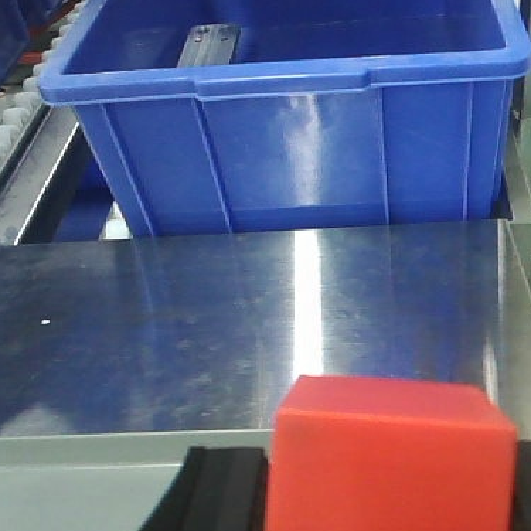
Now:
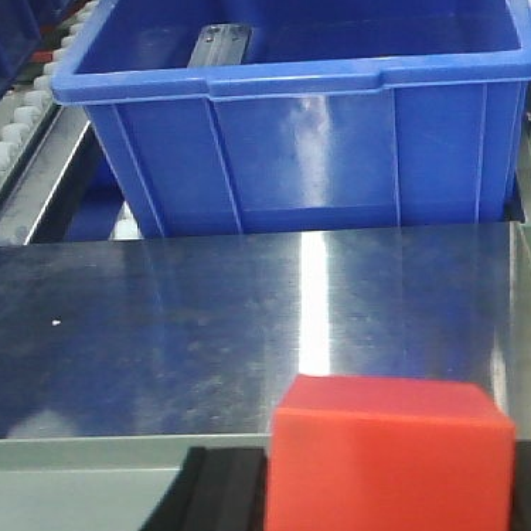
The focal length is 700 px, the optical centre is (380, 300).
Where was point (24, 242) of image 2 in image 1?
[14, 243]
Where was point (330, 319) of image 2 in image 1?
[321, 317]
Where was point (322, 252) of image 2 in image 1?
[313, 251]
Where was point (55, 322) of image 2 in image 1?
[45, 321]
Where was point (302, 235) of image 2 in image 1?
[291, 234]
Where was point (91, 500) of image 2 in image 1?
[81, 497]
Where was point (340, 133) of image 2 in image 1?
[328, 132]
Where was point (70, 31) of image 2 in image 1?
[59, 33]
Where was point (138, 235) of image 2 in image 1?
[127, 235]
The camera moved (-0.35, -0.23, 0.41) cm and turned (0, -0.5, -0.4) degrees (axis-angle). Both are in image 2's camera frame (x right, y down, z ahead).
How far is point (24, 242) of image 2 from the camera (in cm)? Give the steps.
Match in image 1: (14, 243)
Lens distortion: small
Corrected for the turn = (14, 243) rotated by (0, 0.5, 0.4) degrees = (22, 241)
Parallax in x = 22 - 24 = -2 px, too small to triangulate
Depth by eye: about 61.3 cm
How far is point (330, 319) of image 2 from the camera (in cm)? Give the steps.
Match in image 1: (321, 317)
Lens distortion: small
Corrected for the turn = (321, 317) rotated by (0, 0.5, 0.4) degrees = (327, 317)
Parallax in x = 327 - 330 = -3 px, too small to triangulate
Depth by eye: about 49.5 cm
